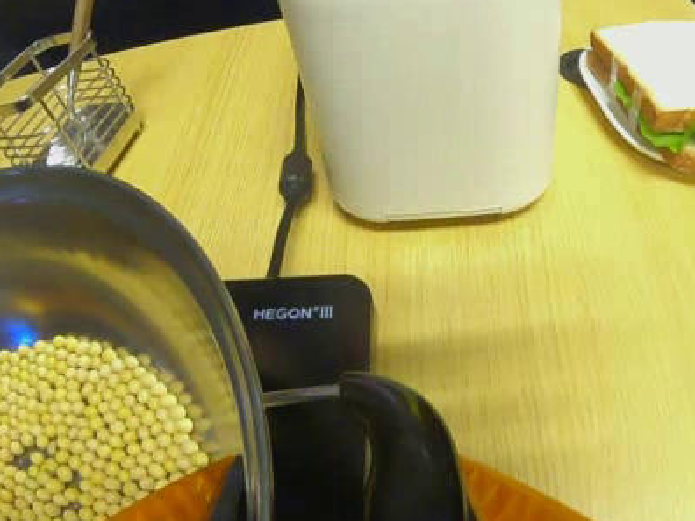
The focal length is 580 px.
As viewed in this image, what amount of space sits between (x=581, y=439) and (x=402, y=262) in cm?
13.9

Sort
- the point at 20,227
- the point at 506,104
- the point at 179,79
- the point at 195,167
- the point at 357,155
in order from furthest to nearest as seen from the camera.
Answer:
the point at 179,79
the point at 195,167
the point at 357,155
the point at 506,104
the point at 20,227

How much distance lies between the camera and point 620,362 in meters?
0.236

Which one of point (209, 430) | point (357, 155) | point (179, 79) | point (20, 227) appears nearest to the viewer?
point (209, 430)

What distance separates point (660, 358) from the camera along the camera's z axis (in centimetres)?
23.2

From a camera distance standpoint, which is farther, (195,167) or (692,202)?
(195,167)

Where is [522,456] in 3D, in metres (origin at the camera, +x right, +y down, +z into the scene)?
(0.075, 0.097, 0.220)

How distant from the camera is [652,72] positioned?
28.5cm

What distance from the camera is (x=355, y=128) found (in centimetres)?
25.4

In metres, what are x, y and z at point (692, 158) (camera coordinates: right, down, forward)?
(0.199, -0.062, 0.275)

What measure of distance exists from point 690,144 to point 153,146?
0.379m

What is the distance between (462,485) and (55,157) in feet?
1.249

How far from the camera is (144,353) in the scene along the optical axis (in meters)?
0.206

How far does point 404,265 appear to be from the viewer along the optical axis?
0.296m

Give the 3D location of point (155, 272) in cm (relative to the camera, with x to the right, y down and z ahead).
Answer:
(-6.7, 0.6, 18.7)

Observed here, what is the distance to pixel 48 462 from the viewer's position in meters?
0.184

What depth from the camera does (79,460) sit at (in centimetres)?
18.4

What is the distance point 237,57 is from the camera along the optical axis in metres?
0.481

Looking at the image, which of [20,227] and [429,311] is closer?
[20,227]

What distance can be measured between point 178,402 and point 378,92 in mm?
166

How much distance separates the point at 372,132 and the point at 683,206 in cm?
18.7

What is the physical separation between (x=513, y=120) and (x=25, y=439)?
0.869ft

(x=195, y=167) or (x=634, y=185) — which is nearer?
(x=634, y=185)
